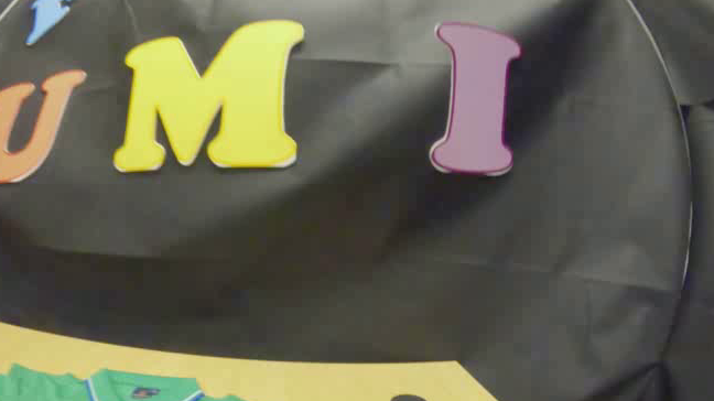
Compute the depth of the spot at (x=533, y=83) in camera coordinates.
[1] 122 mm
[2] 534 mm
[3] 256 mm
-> 2
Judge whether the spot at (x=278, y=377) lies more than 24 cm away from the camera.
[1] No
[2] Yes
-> 2
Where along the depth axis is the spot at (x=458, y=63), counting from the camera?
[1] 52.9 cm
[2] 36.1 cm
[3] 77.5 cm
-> 1
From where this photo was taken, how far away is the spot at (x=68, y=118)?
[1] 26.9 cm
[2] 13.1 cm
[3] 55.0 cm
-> 3
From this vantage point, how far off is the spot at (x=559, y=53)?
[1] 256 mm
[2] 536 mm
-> 2
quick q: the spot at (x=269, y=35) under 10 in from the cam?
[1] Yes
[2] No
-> 2
